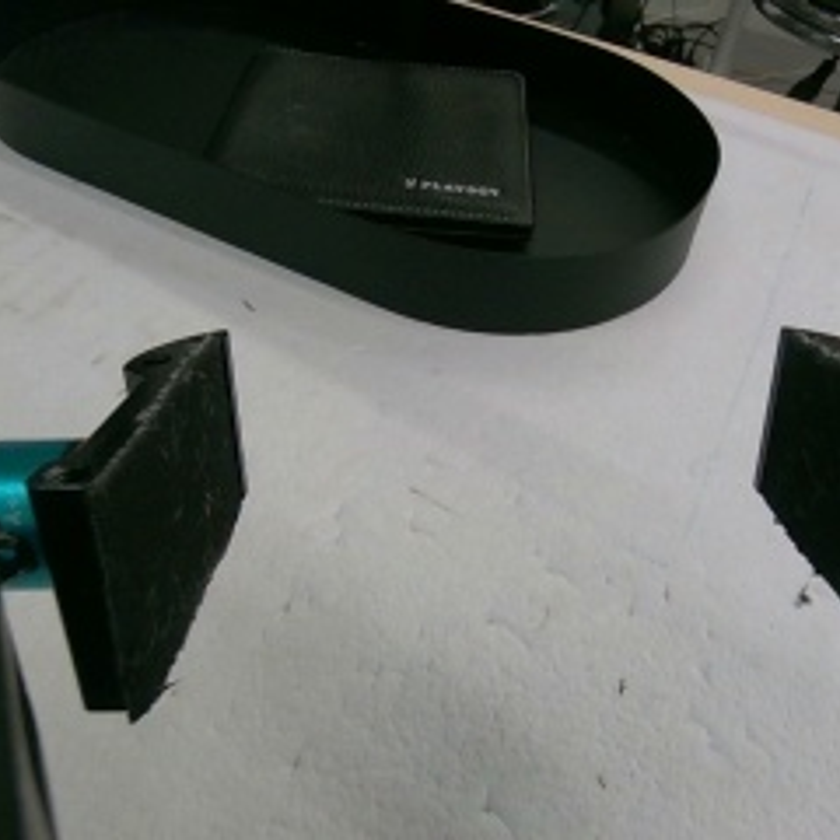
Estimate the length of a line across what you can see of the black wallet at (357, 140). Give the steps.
Actual size ≈ 10.9 cm
Endpoints: (220, 127), (527, 157)
Size in pixels = √((527 - 220)² + (157 - 127)²) = 308 px
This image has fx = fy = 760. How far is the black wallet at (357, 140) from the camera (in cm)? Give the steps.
Distance = focal length · actual size / size in pixels = 760 · 10.9 / 308 = 26.9 cm
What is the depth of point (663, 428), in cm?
21.2
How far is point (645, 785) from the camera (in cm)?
14.9
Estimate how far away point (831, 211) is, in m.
0.295
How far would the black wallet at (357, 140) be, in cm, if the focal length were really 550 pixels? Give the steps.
Distance = focal length · actual size / size in pixels = 550 · 10.9 / 308 = 19.5 cm
